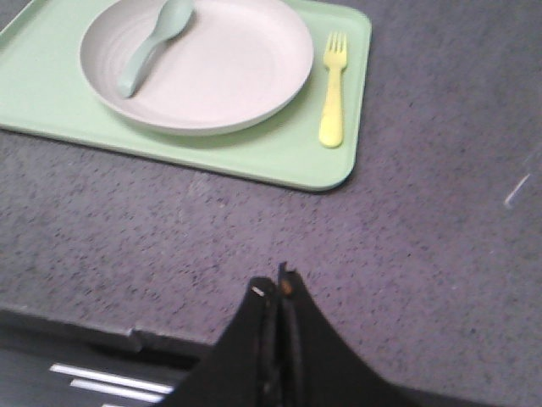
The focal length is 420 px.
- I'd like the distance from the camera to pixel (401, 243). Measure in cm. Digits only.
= 32.9
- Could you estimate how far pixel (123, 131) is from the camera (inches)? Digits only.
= 14.8
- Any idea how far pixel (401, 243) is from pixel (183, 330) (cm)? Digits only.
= 17.7
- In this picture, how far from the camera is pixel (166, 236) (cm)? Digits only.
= 32.1
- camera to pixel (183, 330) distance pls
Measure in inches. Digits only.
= 11.0
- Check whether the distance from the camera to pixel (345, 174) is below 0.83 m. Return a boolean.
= true
